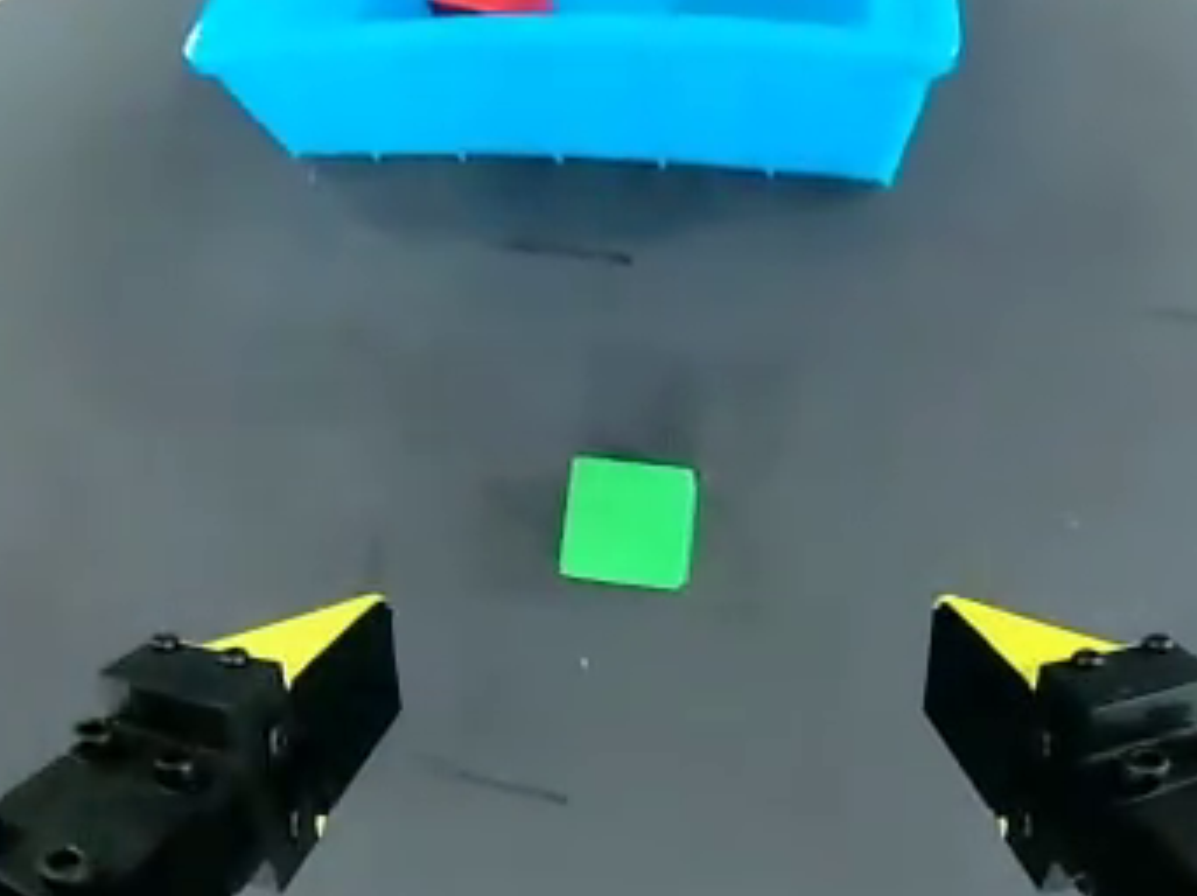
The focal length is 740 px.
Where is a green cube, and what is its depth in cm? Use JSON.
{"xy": [631, 512], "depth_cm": 16.8}
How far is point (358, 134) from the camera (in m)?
0.222
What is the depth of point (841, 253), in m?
0.216
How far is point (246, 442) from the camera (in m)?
0.208
